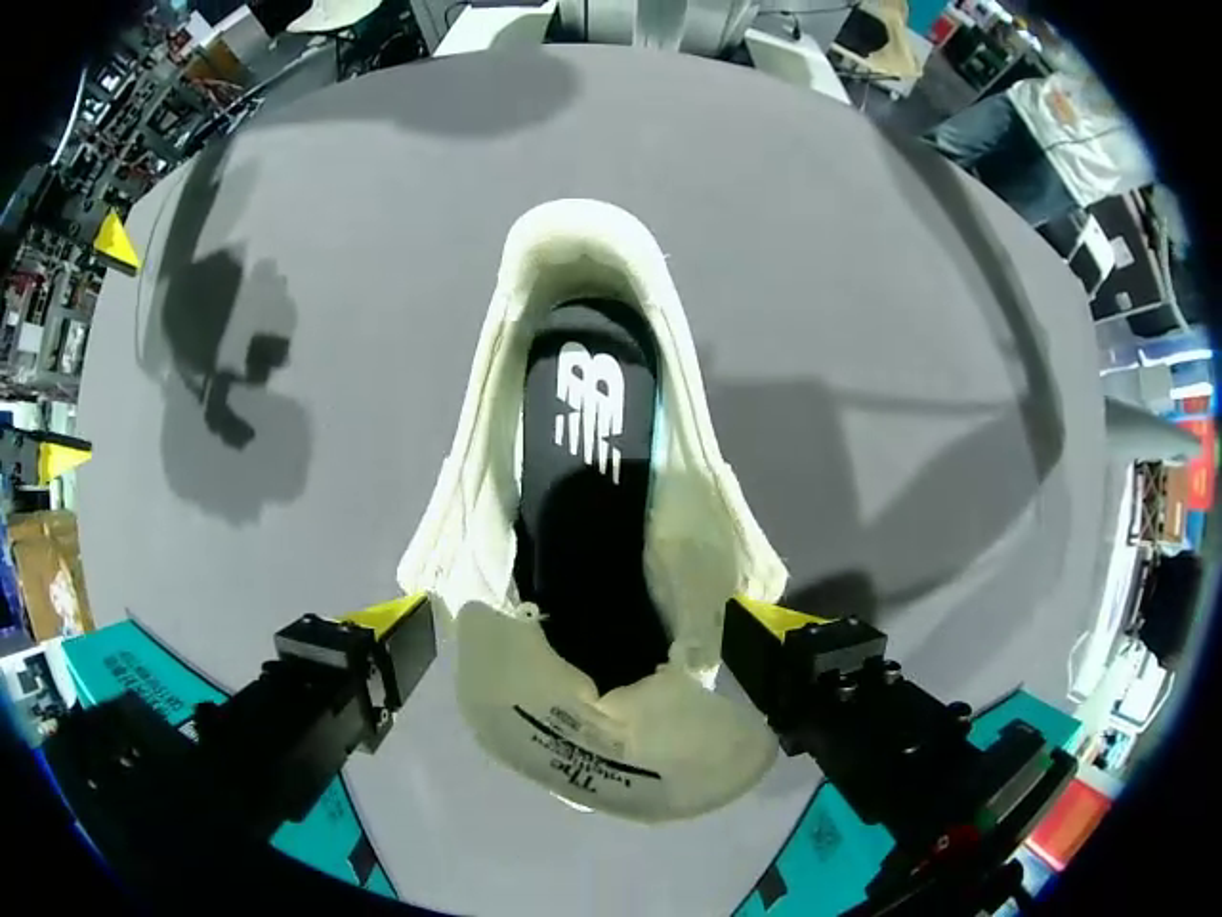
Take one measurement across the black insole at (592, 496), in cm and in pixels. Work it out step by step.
Physical size ≈ 5.6 cm
Edges: (520, 499), (648, 494)
Apparent size = √((648 − 520)² + (499 − 494)²) = 128 px
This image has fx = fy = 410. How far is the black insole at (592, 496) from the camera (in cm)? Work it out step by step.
Depth = focal length × physical size / apparent size = 410 × 5.6 / 128 = 17.9 cm
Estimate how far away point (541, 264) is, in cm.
11.5
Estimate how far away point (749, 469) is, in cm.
21.4
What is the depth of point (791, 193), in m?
0.216
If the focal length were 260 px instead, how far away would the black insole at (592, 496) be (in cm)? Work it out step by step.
Depth = focal length × physical size / apparent size = 260 × 5.6 / 128 = 11.4 cm
